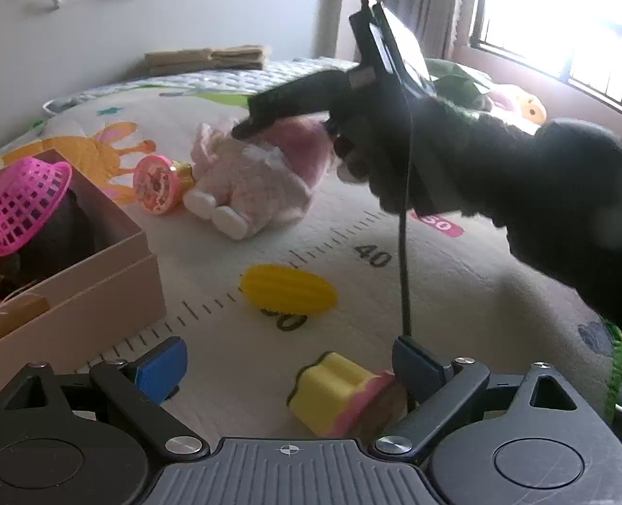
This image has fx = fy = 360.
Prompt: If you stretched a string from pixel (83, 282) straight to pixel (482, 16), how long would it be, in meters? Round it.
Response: 2.62 meters

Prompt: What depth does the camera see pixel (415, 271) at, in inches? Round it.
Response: 12 inches

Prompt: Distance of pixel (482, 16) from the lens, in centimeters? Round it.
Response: 180 centimeters

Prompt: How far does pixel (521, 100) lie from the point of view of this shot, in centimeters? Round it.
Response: 165 centimeters

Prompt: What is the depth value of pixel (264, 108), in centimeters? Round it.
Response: 28 centimeters

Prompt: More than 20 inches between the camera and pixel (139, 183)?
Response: nope

